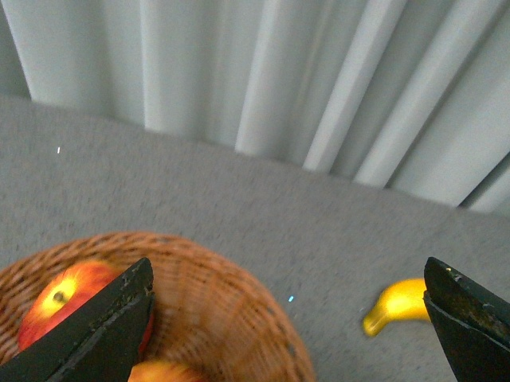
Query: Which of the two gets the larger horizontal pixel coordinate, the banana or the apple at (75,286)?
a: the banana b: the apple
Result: a
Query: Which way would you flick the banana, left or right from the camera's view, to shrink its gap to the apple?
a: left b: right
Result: a
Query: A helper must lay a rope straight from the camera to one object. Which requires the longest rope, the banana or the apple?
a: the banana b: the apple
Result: a
